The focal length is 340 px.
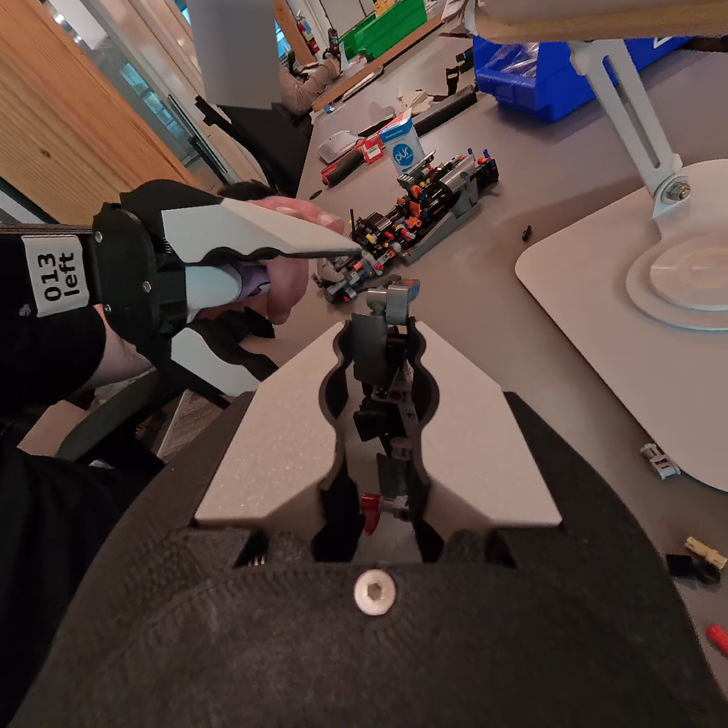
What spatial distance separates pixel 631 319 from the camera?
8.16 inches

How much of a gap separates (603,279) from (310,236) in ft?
0.70

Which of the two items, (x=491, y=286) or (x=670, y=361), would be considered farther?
(x=491, y=286)

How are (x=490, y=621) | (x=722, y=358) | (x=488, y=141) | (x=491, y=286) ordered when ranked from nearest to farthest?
(x=490, y=621) → (x=722, y=358) → (x=491, y=286) → (x=488, y=141)

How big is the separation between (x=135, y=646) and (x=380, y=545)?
18.6 centimetres

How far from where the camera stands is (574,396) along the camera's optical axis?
0.663ft

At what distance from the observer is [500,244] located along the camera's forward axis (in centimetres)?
32.2

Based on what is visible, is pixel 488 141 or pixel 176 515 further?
pixel 488 141

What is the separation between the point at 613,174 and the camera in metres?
0.30

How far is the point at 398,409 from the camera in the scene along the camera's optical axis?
16.1 centimetres

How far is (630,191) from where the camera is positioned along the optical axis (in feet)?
0.90

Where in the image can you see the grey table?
(524, 388)

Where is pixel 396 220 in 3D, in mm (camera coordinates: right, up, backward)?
(40, 168, -395)

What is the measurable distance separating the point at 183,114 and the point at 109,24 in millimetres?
3157

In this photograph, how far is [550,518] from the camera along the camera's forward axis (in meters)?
0.06

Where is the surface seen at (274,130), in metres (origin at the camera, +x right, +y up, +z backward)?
(-0.270, 0.723, -1.057)

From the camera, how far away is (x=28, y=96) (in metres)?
0.49

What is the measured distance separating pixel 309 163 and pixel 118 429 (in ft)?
2.85
